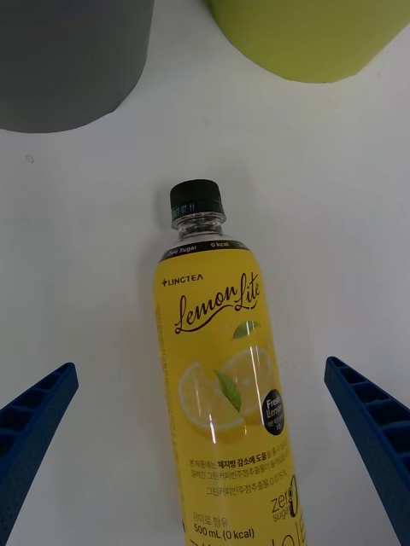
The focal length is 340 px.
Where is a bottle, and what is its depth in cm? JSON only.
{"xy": [232, 452], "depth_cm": 15.5}
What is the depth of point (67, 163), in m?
0.225
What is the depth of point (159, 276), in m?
0.178
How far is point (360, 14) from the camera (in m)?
0.203
